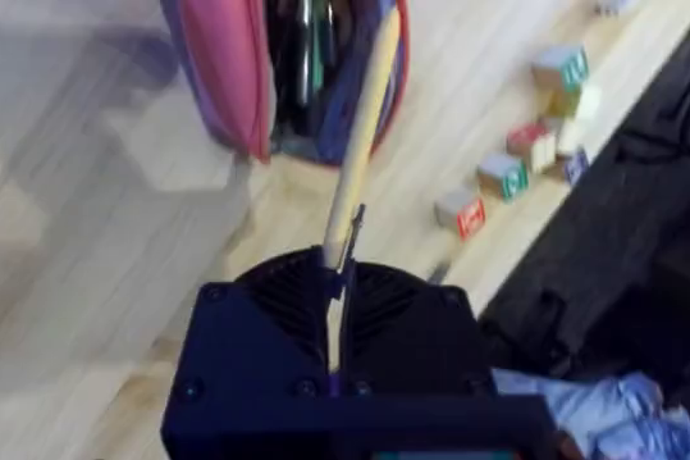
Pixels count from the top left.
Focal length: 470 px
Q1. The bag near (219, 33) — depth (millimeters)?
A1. 215 millimeters.

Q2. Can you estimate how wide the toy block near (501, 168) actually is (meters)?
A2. Approximately 0.046 meters.

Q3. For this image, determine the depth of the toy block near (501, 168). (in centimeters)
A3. Close to 42.7 centimeters.

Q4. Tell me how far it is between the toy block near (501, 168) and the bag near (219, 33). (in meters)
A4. Straight line: 0.298 meters.

